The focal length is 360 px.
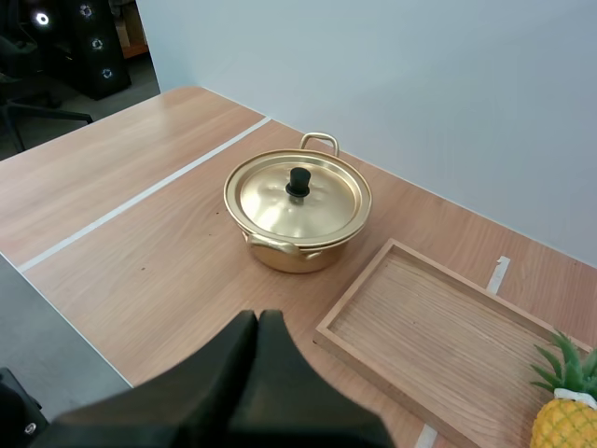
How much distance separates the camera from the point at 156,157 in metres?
0.572

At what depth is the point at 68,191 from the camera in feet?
1.657

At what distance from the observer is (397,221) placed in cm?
50.1

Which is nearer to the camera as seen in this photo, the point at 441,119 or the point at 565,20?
the point at 565,20

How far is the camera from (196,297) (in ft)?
1.309

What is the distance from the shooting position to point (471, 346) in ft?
1.206

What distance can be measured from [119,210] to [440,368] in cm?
43.5

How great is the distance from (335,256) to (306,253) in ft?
0.204

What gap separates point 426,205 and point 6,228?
56.1cm

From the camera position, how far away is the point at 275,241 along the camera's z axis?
13.50 inches

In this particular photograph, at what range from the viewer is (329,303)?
404 mm

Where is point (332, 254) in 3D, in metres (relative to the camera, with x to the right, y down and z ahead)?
(0.036, 0.030, 0.412)

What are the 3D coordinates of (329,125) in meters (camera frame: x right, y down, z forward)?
(0.048, -0.169, 0.597)

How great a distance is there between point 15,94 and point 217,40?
2170mm

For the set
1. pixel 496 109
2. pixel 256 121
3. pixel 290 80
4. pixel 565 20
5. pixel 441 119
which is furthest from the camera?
pixel 256 121

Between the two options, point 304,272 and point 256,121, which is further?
point 256,121

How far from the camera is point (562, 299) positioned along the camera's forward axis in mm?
425

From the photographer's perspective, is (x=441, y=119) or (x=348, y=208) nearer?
(x=348, y=208)

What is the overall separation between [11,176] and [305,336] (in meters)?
0.487

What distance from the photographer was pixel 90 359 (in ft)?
3.664

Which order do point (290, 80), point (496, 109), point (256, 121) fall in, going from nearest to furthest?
1. point (496, 109)
2. point (290, 80)
3. point (256, 121)

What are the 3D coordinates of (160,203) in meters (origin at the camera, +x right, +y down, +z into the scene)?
(-0.194, -0.033, 0.499)

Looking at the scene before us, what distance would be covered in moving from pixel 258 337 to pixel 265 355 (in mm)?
14
